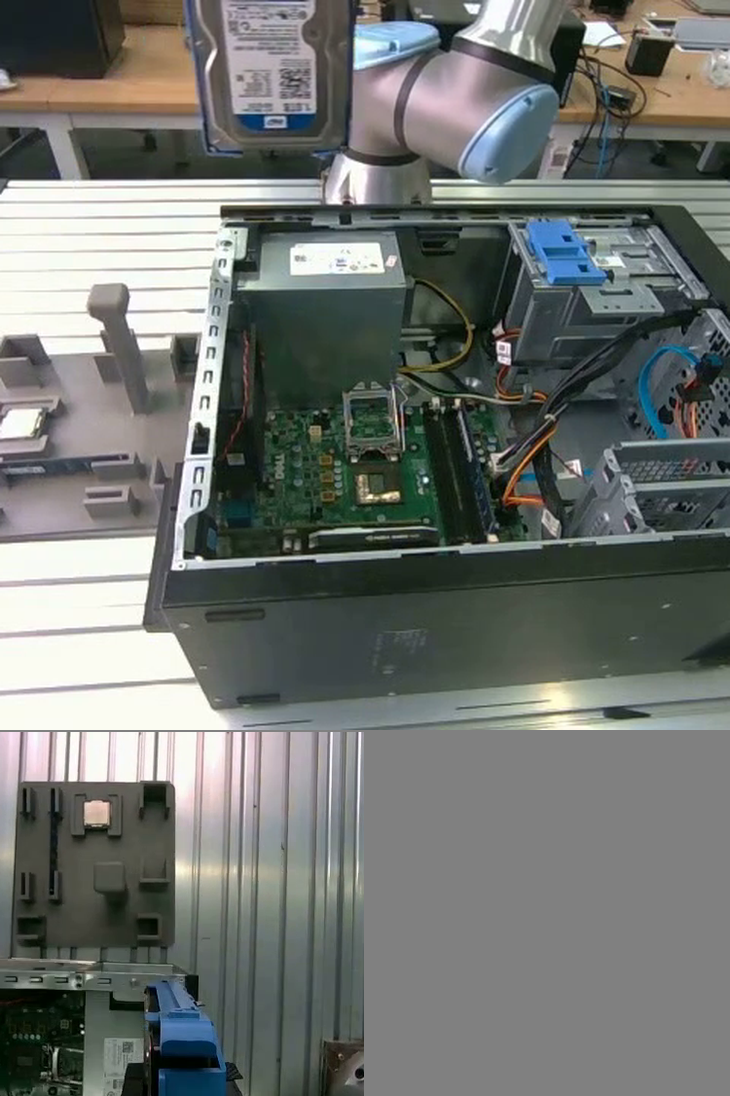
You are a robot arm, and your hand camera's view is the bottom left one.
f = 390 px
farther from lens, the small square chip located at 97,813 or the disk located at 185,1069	the small square chip
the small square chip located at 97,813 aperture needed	33 mm
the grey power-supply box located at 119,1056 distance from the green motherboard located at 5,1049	212 mm
